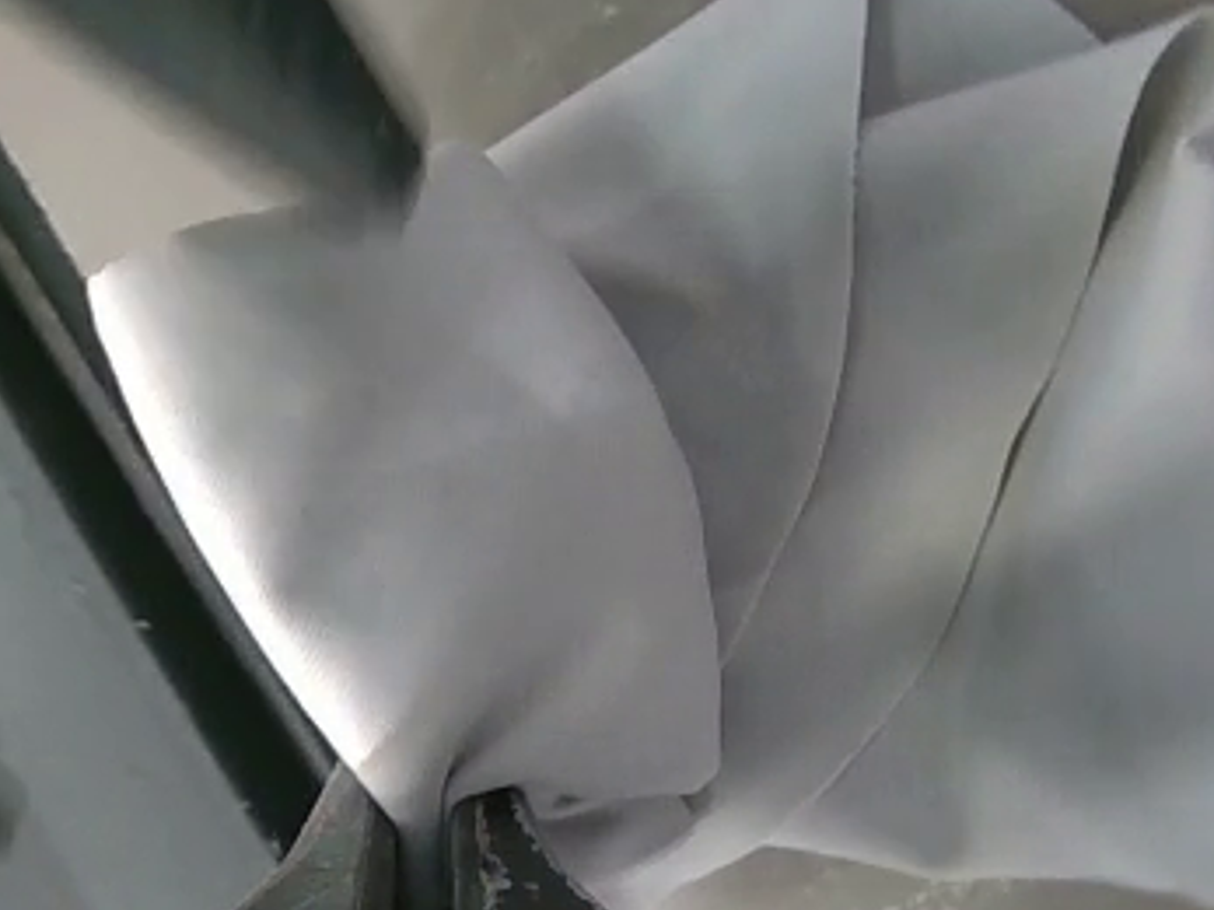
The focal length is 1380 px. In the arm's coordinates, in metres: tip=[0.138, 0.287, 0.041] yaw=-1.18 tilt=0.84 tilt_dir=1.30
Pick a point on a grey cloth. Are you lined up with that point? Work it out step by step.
Grey cloth: at (855, 453)
Going straight down, the gripper lands at: (610, 683)
Gap right in the image ≈ 0.030 m
Gap up in the image ≈ 0.036 m
Image right, in the arm's axes = (cos(yaw), sin(yaw)) = (cos(-1.18), sin(-1.18)) = (0.381, -0.925)
Image up, in the arm's axes = (-sin(yaw), cos(yaw)) = (0.925, 0.381)
Move = gap right × image right + gap up × image up = 0.030 × (0.381, -0.925) + 0.036 × (0.925, 0.381) = (0.045, -0.014) m
Goal = tip + move = (0.138, 0.287) + (0.045, -0.014) = (0.183, 0.273) m
Length of the move = √(0.045² + (-0.014)²) = 0.047 m
Lined up (within 0.02 m)? 0.047 ≥ 0.02, so no
